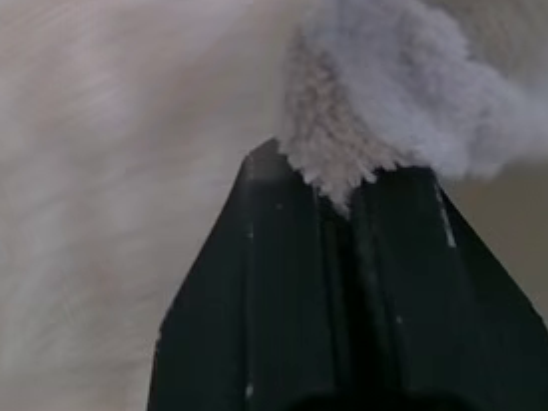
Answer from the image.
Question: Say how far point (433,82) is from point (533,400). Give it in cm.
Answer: 2.9 centimetres.

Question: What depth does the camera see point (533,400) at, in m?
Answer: 0.064 metres.

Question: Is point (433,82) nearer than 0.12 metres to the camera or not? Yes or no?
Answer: Yes.

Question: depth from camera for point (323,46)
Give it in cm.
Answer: 7.4 centimetres.

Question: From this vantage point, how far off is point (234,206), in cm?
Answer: 7.6 centimetres.

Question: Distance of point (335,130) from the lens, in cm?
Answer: 7.4 centimetres.

